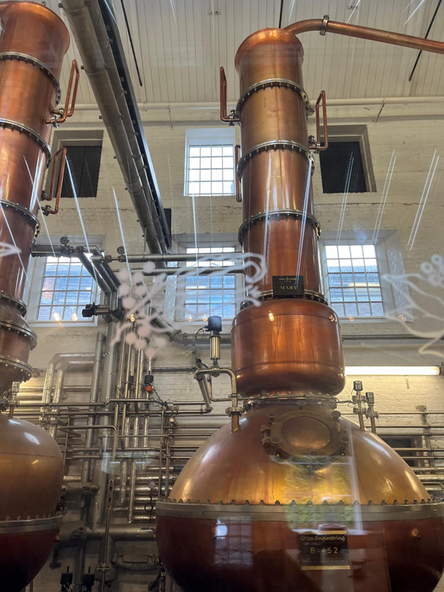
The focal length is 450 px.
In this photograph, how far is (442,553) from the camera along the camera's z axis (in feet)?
7.98

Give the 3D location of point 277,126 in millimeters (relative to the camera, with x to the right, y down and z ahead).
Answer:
(453, -1376, 3658)

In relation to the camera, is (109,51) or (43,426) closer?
(109,51)

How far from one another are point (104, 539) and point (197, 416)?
1.84 metres

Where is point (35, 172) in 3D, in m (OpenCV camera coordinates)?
(-1.60, -1.05, 3.86)

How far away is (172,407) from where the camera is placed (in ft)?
19.7

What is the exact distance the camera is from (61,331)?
684 centimetres

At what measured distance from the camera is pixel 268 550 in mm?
2195

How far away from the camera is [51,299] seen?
7.26 m

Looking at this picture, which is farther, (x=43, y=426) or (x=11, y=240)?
(x=43, y=426)

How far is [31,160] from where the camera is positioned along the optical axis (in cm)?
381

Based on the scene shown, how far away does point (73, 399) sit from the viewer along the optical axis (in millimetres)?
6363

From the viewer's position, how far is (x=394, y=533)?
7.39 feet

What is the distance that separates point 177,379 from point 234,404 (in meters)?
3.71

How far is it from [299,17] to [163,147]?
3.15 m

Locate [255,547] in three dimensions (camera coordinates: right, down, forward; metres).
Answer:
(0.16, 1.23, 2.21)

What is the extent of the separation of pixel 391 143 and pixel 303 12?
2717 mm

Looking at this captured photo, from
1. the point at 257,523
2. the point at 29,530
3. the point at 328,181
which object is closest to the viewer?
the point at 257,523

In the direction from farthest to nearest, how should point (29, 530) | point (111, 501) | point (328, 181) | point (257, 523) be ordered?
1. point (328, 181)
2. point (111, 501)
3. point (29, 530)
4. point (257, 523)

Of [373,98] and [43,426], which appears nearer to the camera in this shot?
[43,426]

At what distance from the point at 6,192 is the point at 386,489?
3380 millimetres

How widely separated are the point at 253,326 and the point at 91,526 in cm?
384

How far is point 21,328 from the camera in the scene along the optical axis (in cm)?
340
